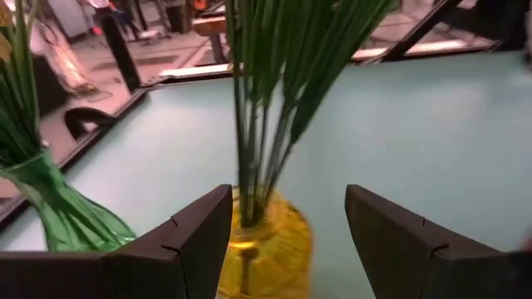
If both were the same real size, which would look smaller in the photo: the green vase @ (x=84, y=227) or the yellow vase @ (x=267, y=262)? Format: JSON

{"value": "the green vase"}

If someone pokes the right side of the yellow vase @ (x=267, y=262) from the camera's perspective, does it slide closer or farther with respect to the green vase @ (x=84, y=227)? Format: JSON

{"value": "closer"}

To set a block down between the green vase @ (x=84, y=227) and the yellow vase @ (x=267, y=262) in the image, which side of the green vase @ (x=84, y=227) should it go on, left or right? Format: JSON

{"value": "right"}

Suppose a radar at the camera lens pinged once. Would the echo off the yellow vase @ (x=267, y=262) arrive before the echo off the green vase @ (x=84, y=227)? Format: JSON

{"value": "yes"}

